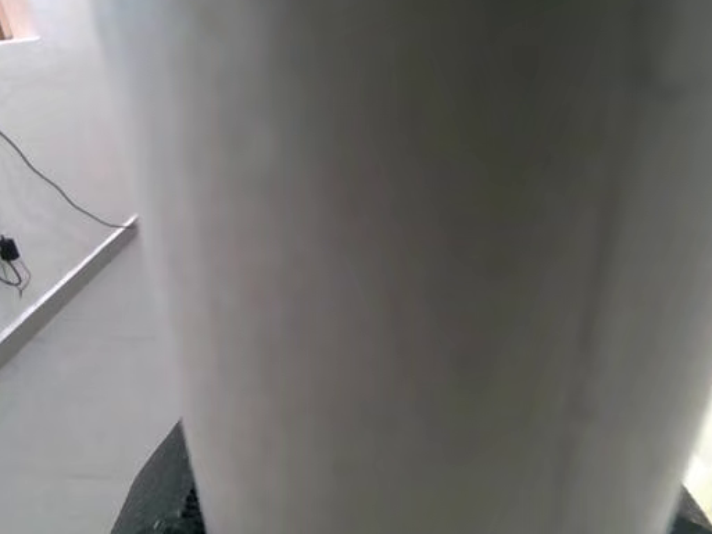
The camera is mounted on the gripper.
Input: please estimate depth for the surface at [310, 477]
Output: 0.061 m
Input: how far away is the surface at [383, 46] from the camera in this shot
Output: 0.053 m
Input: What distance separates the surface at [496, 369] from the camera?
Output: 0.057 m
